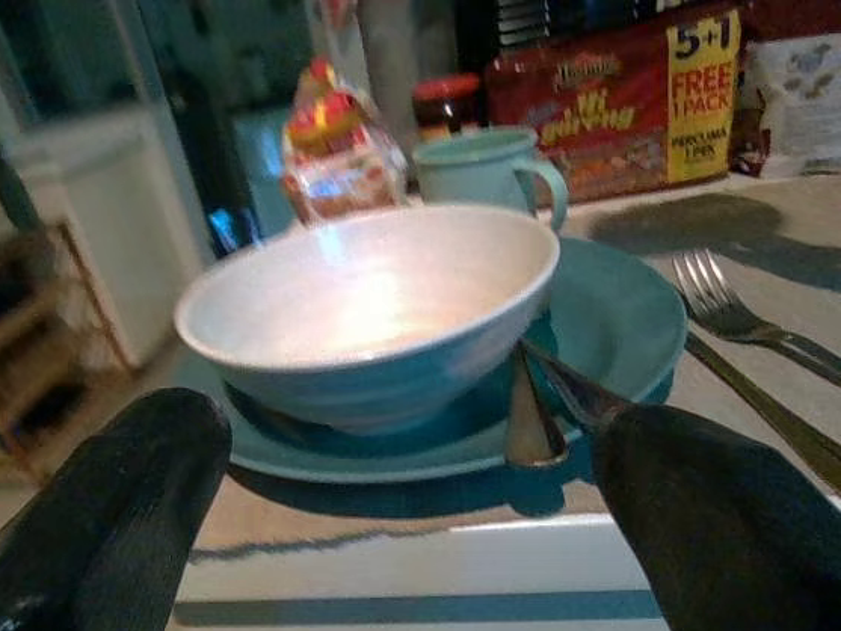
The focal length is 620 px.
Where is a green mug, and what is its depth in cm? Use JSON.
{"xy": [486, 171], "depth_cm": 38.1}
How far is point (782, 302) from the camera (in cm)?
30.0
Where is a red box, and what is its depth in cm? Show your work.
Location: (616, 94)
Opposite edges: (607, 31), (639, 190)
Size in the image = √((639 - 607)² + (190 - 31)²) = 162 px
Actual size ≈ 12.1 cm
Distance = focal length · actual size / size in the image = 620 · 12.1 / 162 = 46.3 cm
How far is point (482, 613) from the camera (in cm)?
25.6
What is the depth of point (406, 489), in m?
0.234
